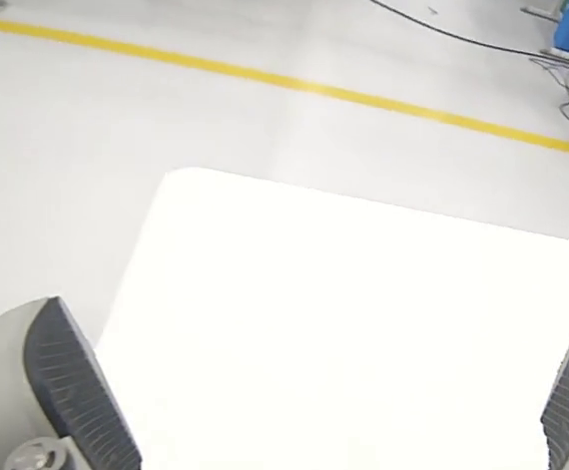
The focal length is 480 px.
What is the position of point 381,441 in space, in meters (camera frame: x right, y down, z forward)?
(0.063, 0.134, 0.293)

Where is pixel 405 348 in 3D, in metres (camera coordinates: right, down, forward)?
(0.090, 0.084, 0.346)

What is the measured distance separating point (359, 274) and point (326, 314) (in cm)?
5.2

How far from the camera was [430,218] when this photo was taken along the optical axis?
0.450 m

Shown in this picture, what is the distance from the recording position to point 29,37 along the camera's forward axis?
1993 millimetres

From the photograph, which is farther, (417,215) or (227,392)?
(417,215)

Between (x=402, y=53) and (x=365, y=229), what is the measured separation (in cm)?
219.4

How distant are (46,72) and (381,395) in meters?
1.895

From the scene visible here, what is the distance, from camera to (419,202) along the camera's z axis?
1630 mm

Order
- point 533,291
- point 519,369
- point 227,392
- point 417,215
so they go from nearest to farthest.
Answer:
point 227,392
point 519,369
point 533,291
point 417,215

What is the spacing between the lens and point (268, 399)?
0.306 meters

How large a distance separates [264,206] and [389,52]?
7.147 feet

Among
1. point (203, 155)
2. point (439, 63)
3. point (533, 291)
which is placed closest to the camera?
point (533, 291)

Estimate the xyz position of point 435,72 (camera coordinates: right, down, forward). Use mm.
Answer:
(706, -757, 2309)

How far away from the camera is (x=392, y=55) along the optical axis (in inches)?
92.67

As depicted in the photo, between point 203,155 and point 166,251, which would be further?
point 203,155

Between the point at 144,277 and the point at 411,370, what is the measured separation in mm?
207

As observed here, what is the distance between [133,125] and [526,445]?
64.26 inches

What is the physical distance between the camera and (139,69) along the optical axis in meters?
1.944

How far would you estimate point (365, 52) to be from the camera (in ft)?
7.655

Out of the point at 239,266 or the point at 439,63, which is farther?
the point at 439,63

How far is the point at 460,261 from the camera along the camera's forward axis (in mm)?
418

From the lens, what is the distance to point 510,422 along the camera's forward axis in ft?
1.025
